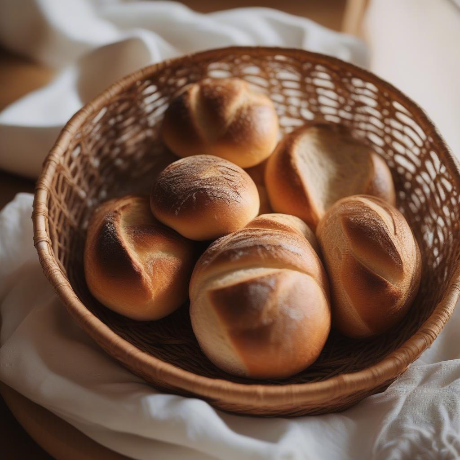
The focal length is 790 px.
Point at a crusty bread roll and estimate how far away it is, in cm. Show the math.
Location: (261, 300)
Edges: (255, 377), (267, 215)
Size in pixels = √((267 − 255)² + (377 − 215)²) = 162 px
Real size ≈ 9.8 cm
Depth = focal length × real size ÷ size in pixels = 790 × 9.8 ÷ 162 = 47.8 cm
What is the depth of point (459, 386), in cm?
48.4
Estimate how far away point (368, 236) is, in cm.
50.4
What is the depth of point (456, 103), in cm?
62.6
